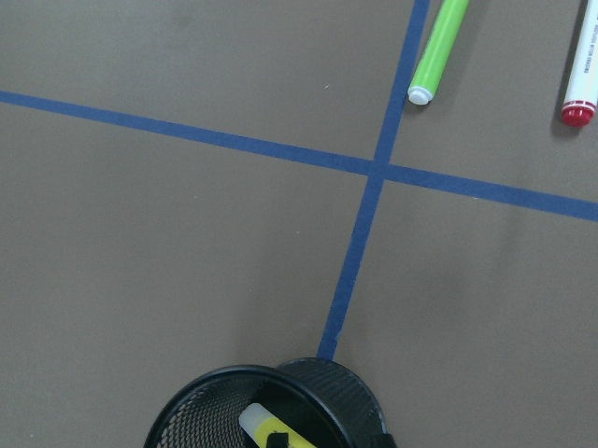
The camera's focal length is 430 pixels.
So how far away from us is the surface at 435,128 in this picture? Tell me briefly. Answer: Roughly 0.261 m.
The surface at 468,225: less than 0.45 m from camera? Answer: Yes
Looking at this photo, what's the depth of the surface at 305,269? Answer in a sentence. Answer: It's about 0.266 m away.
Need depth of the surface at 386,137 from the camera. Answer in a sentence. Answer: I'd say 0.269 m.
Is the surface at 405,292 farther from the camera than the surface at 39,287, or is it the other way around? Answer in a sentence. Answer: It would be the surface at 39,287.
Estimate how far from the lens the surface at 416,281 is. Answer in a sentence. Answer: The surface at 416,281 sits about 0.246 m away.
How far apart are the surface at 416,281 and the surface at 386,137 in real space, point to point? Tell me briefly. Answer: 0.090 m or so.
